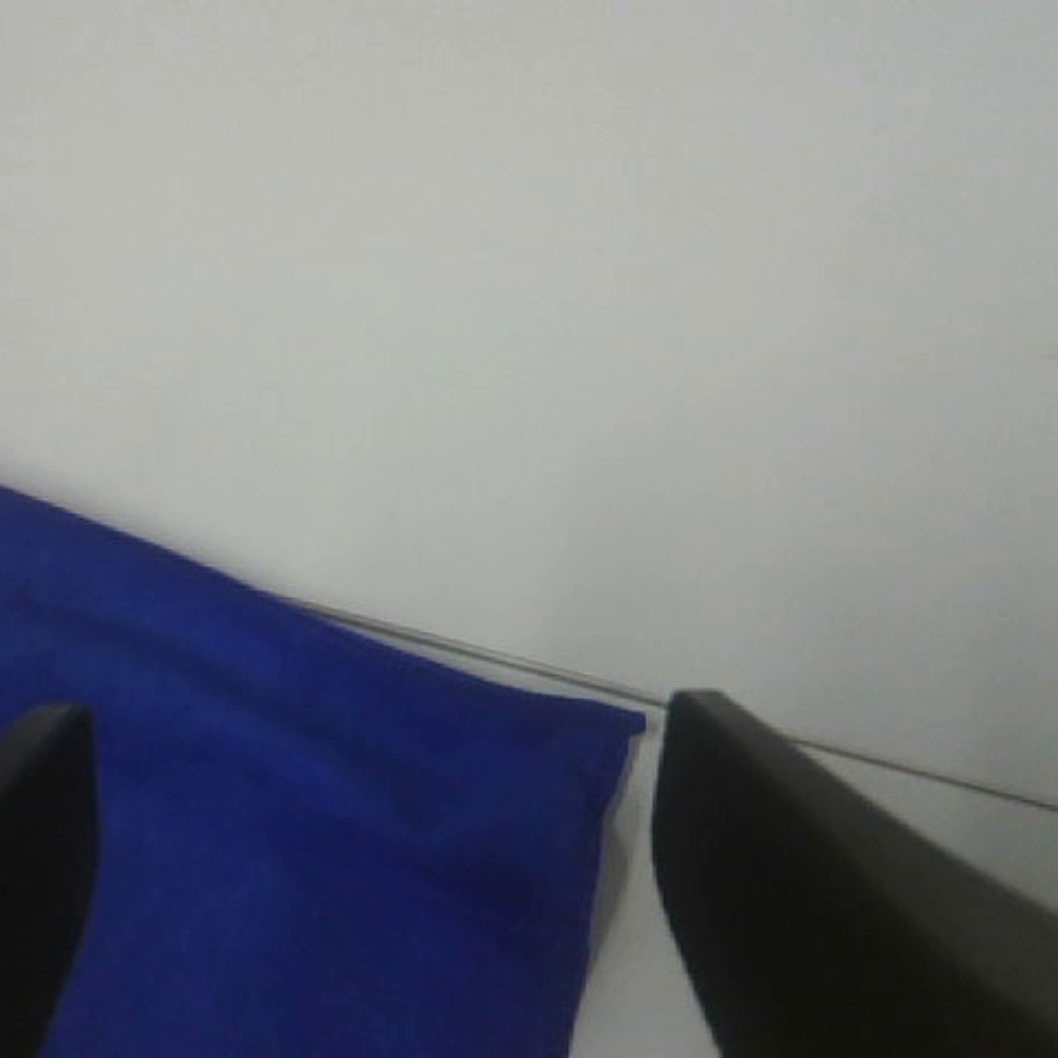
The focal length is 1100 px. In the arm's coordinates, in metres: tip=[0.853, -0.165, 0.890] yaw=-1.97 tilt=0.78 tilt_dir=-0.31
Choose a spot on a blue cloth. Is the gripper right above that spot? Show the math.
Blue cloth: pixel (353, 827)
Going straight down, the gripper lands at: (407, 883)
Error right in the image ≈ -0.013 m
Error up in the image ≈ 0.013 m
Image right, in the arm's axes = (cos(yaw), sin(yaw)) = (cos(-1.97), sin(-1.97)) = (-0.389, -0.921)
Image up, in the arm's axes = (-sin(yaw), cos(yaw)) = (0.921, -0.389)
Move = error right * image right + error up * image up = -0.013 * (-0.389, -0.921) + 0.013 * (0.921, -0.389) = (0.017, 0.007) m
Goal = tip + move = (0.853, -0.165) + (0.017, 0.007) = (0.870, -0.158) m
Distance to move = sqrt(0.017^2 + 0.007^2) = 0.018 m
Lined up (within 0.02 m)? 0.018 < 0.02, so yes
